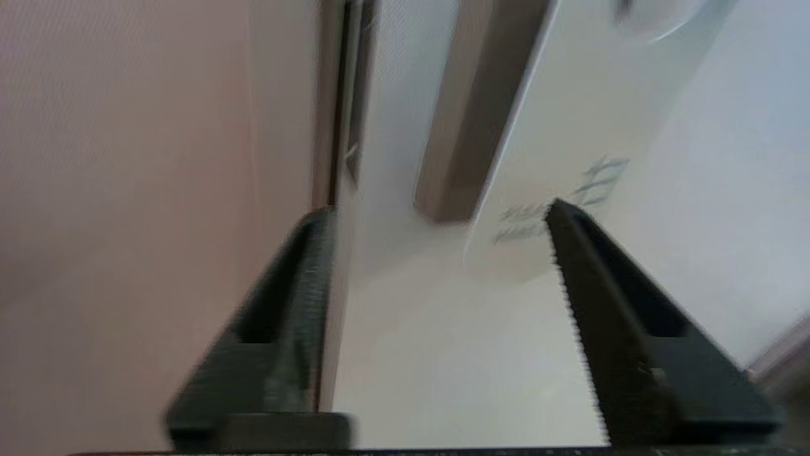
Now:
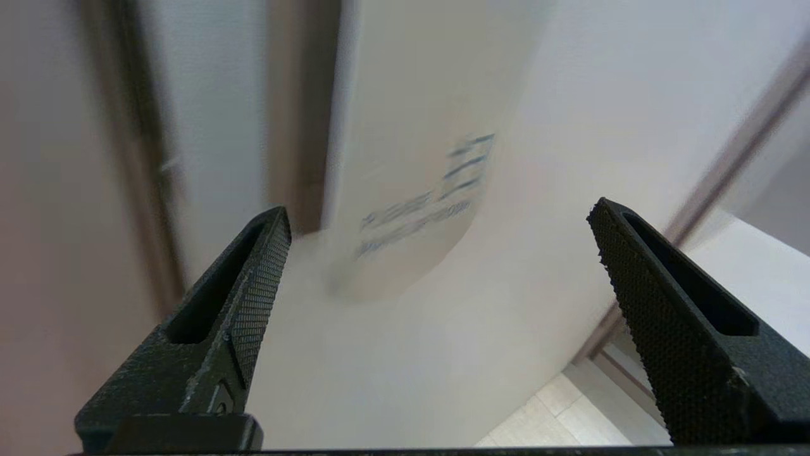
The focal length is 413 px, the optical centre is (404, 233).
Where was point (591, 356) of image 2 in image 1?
hidden
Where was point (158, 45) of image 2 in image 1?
[363, 60]
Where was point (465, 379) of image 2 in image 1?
[546, 413]
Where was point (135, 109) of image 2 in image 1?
[333, 106]
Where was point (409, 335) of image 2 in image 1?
[500, 349]
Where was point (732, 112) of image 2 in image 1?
out of view
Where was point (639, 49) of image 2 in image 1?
[807, 97]
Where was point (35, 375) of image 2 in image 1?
[210, 301]
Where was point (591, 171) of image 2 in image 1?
[725, 222]
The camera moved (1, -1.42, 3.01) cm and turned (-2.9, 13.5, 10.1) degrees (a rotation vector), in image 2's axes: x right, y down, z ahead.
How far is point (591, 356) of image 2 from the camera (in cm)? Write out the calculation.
Same point in image 1: hidden, so can't triangulate
Estimated depth ≈ 111.8 cm
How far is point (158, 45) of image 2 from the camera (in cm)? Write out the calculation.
Same point in image 1: (363, 60)
Lens distortion: small
Without the rotation = (363, 60) rotated by (2.9, -13.5, -10.1) degrees = (223, 43)
Disparity in x = 223 − 158 = 65 px
Pixels from centre = 223 − 404 = -181 px
Depth = (focal length × move right − pixels from centre × move ahead) ÷ disparity = (413 × 1 − (-181) × 3.01) ÷ 65 = (413 − (-544.81)) ÷ 65 = 957.81 ÷ 65 = 14.7 cm
